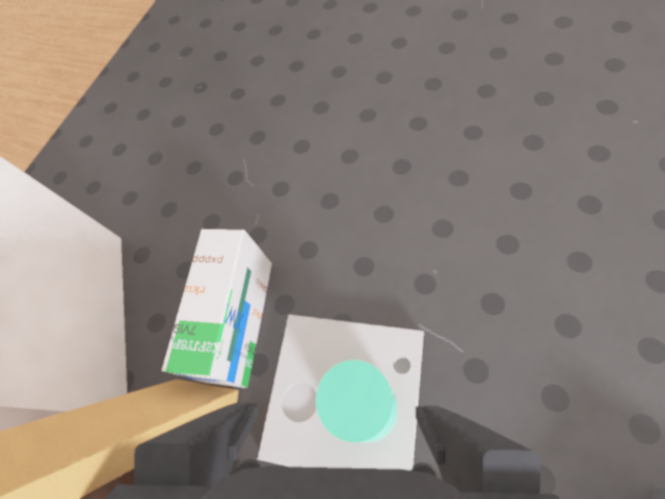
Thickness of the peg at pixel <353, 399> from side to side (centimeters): 3
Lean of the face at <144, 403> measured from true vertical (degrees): 17
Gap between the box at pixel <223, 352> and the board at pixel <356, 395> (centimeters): 2
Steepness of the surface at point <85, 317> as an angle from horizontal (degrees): 90
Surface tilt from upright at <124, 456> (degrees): 0
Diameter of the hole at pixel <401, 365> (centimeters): 1
